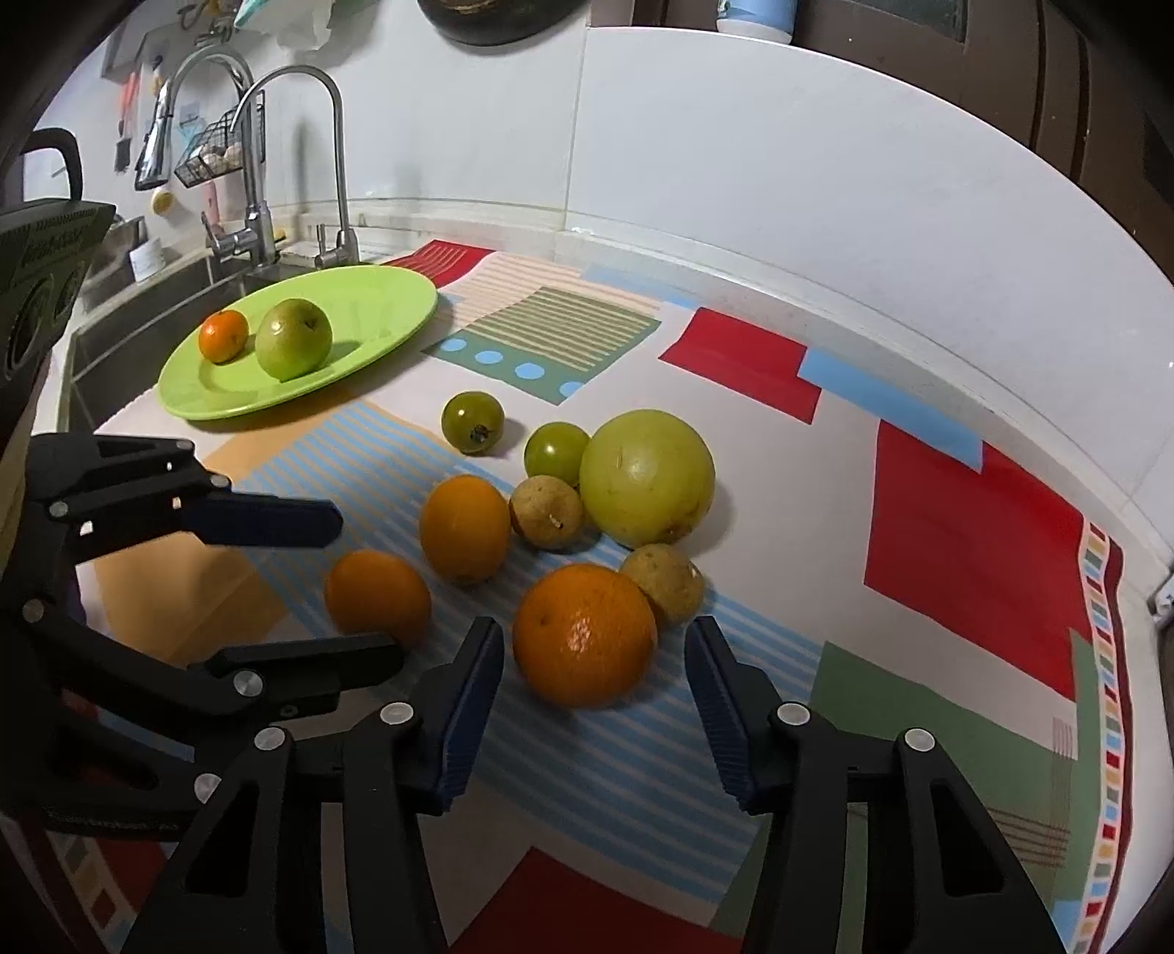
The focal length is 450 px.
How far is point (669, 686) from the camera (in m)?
0.14
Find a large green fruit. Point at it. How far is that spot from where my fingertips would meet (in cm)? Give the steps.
Where the fingertips would meet: at (597, 629), depth ≈ 12.9 cm
Large green fruit: at (646, 472), depth ≈ 14.5 cm
Forward = object depth - fingertip depth = 14.5 - 12.9 = 1.6 cm
Right of the fingertips ≈ 1.6 cm
Down from the fingertips ≈ -4.7 cm
Straight-line distance = √(forward² + right² + down²) = √(1.6² + 1.6² + (-4.7)²) = 5.2 cm
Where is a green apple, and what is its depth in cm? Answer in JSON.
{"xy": [295, 336], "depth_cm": 19.8}
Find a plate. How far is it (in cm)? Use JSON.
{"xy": [376, 306], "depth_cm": 29.1}
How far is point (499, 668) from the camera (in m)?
0.11
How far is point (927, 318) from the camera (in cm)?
24.5
